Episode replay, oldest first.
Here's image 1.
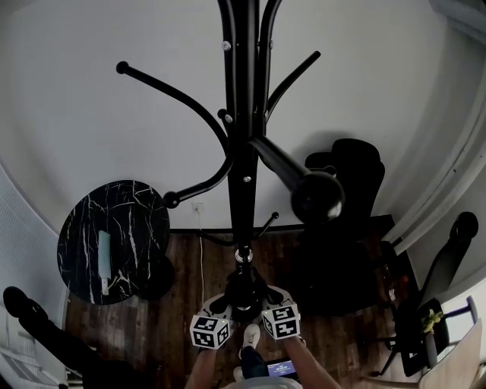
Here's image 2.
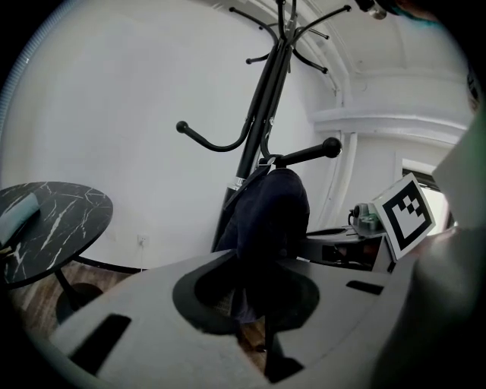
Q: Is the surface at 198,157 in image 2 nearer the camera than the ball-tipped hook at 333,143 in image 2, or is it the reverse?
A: Measured from the camera, the closer of the surface at 198,157 in image 2 and the ball-tipped hook at 333,143 in image 2 is the ball-tipped hook at 333,143 in image 2.
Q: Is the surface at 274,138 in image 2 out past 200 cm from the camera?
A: No
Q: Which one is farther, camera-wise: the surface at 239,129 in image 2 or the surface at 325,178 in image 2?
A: Of the surface at 239,129 in image 2 and the surface at 325,178 in image 2, the one farther from the camera is the surface at 325,178 in image 2.
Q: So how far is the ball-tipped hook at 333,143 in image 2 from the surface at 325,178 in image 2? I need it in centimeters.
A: The distance from the ball-tipped hook at 333,143 in image 2 to the surface at 325,178 in image 2 is 149.2 cm.
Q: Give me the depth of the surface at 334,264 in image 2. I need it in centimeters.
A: The distance between the lens and the surface at 334,264 in image 2 is 9.7 cm.
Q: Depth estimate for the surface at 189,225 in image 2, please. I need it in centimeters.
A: From where the picture was taken, the surface at 189,225 in image 2 is about 80.8 cm away.
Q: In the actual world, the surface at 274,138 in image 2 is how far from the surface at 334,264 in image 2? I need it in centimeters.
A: The distance separating the surface at 274,138 in image 2 and the surface at 334,264 in image 2 is roughly 110.5 cm.
